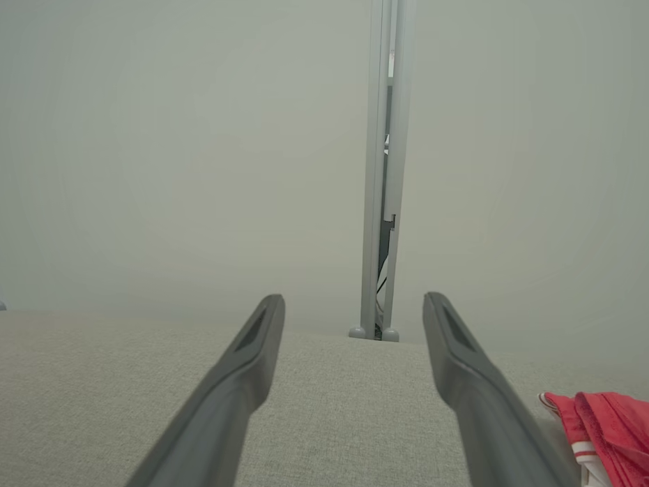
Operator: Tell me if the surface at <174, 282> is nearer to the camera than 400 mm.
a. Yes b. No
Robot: b
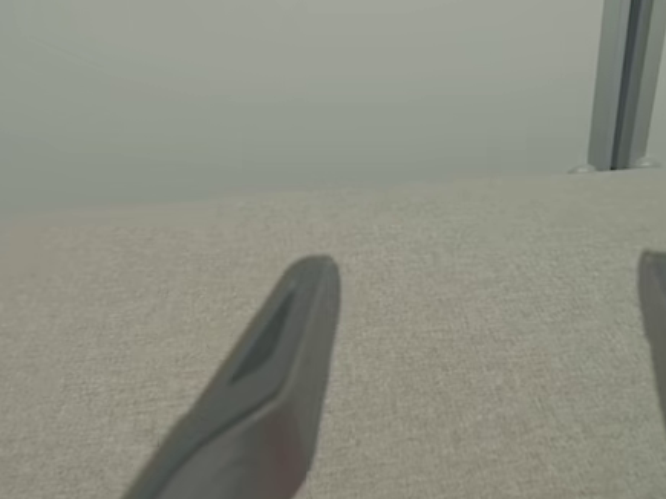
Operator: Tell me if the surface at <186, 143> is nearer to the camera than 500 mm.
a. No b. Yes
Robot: a
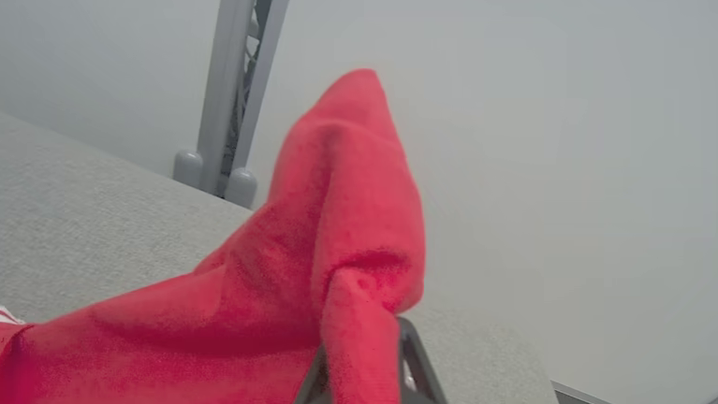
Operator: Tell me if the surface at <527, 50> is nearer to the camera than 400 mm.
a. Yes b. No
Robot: b
